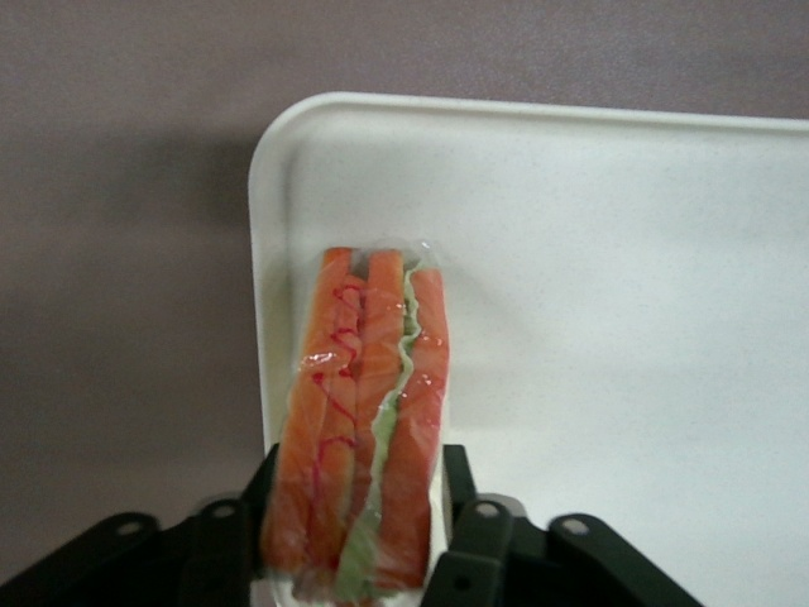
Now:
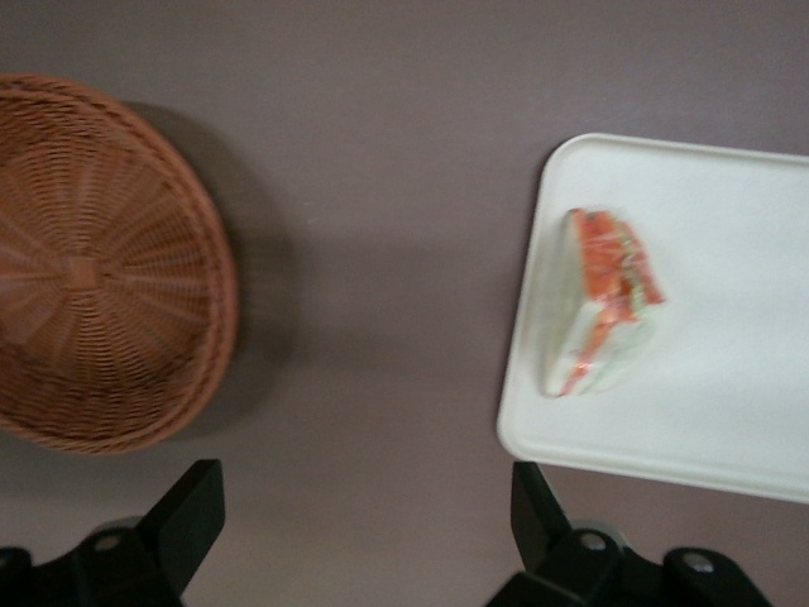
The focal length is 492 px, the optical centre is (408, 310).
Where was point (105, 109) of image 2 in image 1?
out of view
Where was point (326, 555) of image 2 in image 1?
out of view
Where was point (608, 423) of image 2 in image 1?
hidden
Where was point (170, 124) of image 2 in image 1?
out of view
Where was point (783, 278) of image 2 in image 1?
[735, 345]
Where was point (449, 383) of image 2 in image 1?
hidden
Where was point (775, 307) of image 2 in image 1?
[723, 393]
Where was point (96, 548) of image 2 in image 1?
on the gripper
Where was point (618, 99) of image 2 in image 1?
[388, 12]
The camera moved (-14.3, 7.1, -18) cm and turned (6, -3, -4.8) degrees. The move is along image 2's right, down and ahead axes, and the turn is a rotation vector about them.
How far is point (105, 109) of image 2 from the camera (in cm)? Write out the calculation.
Match in image 1: out of view, so can't triangulate
Depth by eye ≈ 33.4 cm
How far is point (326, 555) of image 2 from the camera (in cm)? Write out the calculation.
Match in image 1: out of view, so can't triangulate
Depth by eye ≈ 47.7 cm
